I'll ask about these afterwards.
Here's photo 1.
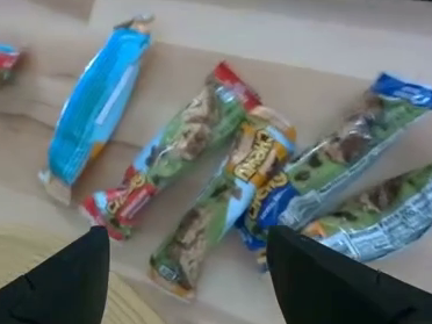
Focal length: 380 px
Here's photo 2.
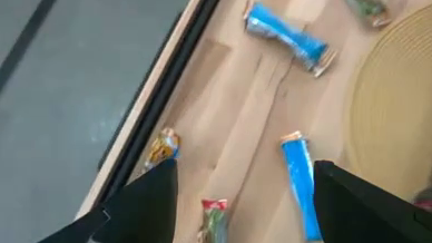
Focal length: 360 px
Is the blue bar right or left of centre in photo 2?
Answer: right
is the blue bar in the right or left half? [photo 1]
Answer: left
